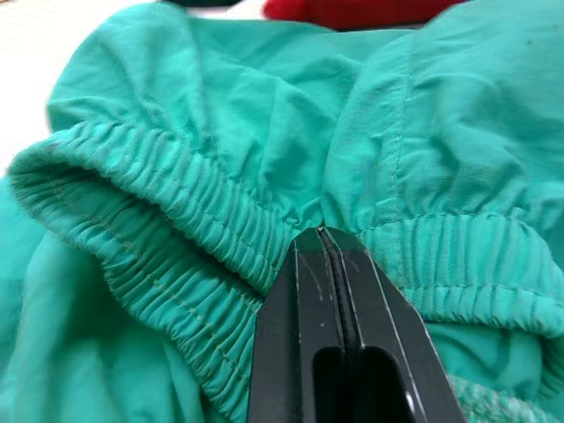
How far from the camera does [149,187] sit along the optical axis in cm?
7.6

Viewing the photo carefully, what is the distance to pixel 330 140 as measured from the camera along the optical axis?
11.7 cm

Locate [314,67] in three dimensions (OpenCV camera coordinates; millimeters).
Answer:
(12, -55, 134)

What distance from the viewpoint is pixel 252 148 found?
0.352ft

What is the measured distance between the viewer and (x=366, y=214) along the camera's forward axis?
0.096m

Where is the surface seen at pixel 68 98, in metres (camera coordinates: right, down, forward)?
(-0.059, -0.031, 0.095)

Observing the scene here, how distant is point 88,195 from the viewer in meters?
0.079

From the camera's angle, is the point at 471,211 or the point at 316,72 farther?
the point at 316,72

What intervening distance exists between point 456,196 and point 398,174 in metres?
0.015

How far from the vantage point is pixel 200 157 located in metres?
0.088

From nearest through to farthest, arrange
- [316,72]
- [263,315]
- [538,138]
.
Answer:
[263,315] < [538,138] < [316,72]

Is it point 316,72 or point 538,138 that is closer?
point 538,138

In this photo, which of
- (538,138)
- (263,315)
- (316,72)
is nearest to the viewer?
(263,315)

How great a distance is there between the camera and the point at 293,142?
0.112 m

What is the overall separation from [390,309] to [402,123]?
60 millimetres

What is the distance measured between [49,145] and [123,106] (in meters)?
0.028

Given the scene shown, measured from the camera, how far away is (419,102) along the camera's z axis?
0.335ft

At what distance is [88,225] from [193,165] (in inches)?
1.08

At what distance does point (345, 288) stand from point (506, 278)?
0.124 ft

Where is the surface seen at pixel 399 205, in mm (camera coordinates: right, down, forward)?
(31, -1, 91)

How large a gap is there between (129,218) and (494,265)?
0.276 ft

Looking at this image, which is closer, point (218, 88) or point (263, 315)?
point (263, 315)

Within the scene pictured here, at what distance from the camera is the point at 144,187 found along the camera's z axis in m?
0.075
